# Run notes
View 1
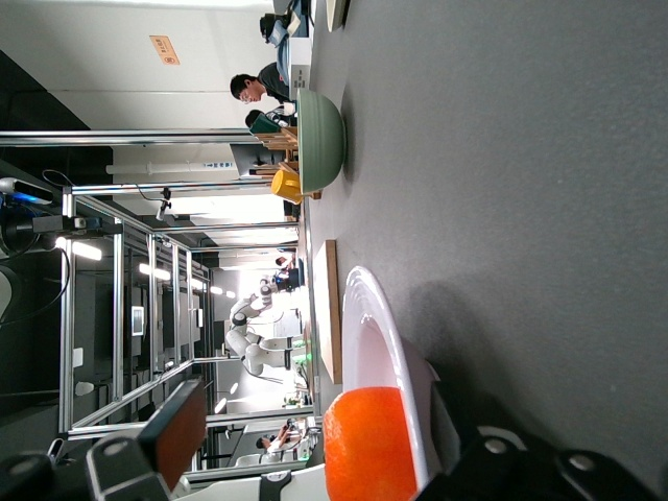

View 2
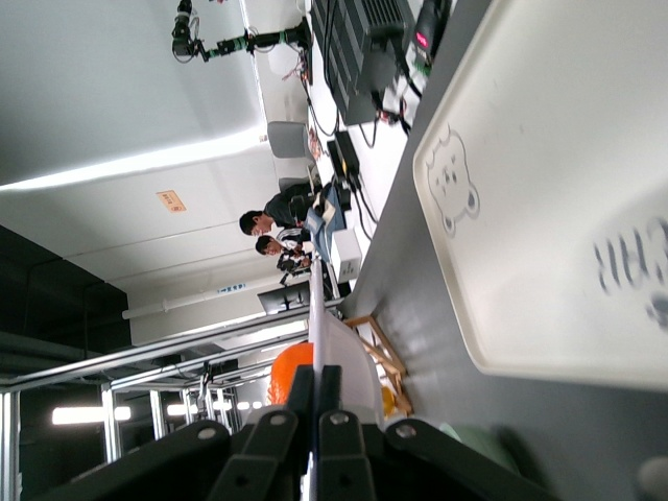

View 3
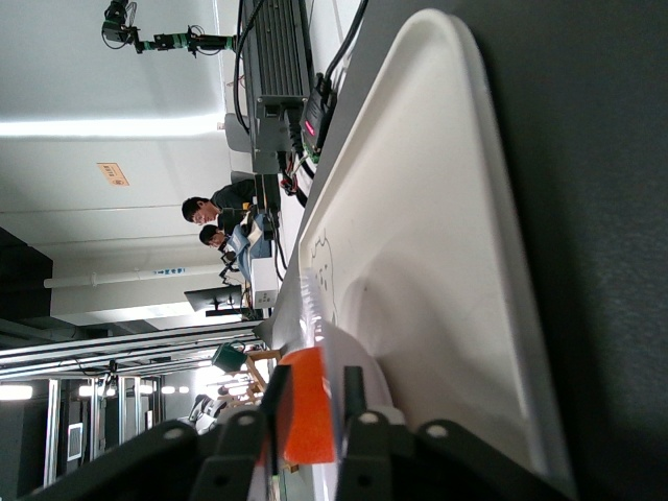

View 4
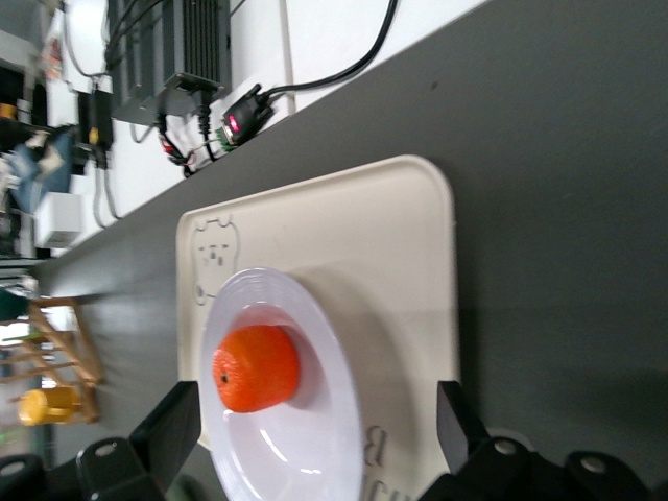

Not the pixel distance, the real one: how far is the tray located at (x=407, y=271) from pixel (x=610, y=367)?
I'd say 4.7 inches.

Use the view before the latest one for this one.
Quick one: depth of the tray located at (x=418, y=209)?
Depth: 6.7 inches.

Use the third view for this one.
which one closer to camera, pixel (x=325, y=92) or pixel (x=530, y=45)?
Pixel (x=530, y=45) is closest.

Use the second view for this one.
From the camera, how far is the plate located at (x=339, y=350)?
Roughly 7.2 inches from the viewpoint.

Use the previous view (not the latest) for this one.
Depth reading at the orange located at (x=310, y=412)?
It's 8.1 inches away.

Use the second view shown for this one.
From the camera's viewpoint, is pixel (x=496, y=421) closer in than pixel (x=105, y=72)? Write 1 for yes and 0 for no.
1

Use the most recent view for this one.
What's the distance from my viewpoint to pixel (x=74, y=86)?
The camera is 40.5 inches from pixel (x=74, y=86).

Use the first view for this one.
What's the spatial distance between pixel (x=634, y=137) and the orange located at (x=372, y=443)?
Roughly 6.3 inches in a straight line.

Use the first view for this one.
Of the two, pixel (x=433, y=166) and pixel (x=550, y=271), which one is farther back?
The more distant is pixel (x=433, y=166).

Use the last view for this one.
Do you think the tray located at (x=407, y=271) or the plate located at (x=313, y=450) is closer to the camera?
It's the tray.

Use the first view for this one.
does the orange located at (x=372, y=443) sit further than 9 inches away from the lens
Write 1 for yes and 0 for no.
0

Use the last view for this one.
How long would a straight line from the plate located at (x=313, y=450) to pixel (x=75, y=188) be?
37.8 inches or so.

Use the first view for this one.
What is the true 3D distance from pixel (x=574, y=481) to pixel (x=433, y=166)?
Just about 5.9 inches.

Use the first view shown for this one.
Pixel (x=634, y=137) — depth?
Looks like 3.4 inches.

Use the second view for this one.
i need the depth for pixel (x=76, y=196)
Estimated at 133.0 inches.

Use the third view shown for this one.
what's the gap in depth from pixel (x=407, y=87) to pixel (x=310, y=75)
Around 9.8 inches, I think.

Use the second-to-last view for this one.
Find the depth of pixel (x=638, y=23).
I'd say 3.0 inches.

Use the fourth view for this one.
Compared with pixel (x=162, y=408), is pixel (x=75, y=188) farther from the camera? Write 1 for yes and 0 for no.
1

